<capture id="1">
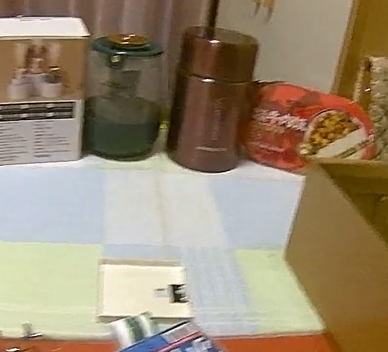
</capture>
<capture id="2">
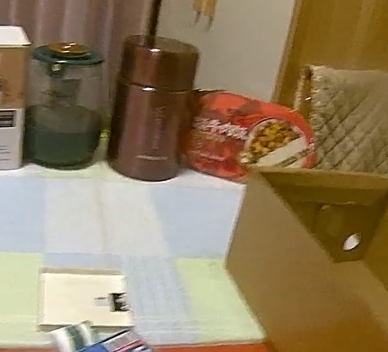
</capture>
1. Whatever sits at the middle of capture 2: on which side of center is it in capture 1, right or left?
right
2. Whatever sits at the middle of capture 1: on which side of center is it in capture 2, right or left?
left
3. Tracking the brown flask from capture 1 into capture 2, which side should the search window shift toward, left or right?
left
